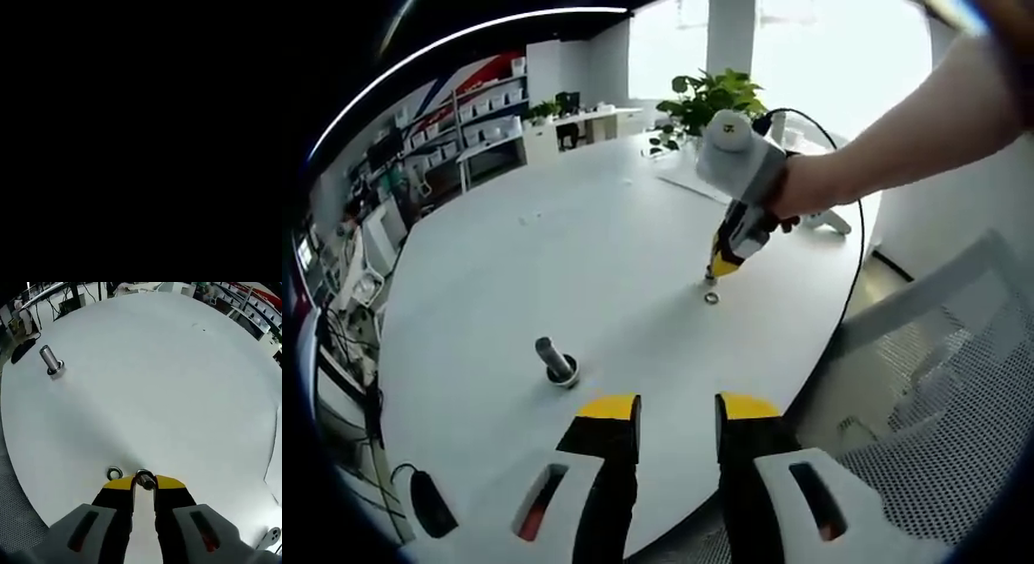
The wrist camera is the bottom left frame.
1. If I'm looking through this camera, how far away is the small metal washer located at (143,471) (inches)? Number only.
5.4
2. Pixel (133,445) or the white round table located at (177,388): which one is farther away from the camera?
white round table located at (177,388)
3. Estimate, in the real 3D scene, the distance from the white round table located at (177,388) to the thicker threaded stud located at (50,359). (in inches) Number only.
8.5
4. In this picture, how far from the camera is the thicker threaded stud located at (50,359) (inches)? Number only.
5.6
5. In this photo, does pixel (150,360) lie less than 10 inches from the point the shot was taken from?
yep
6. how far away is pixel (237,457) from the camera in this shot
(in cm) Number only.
15.3
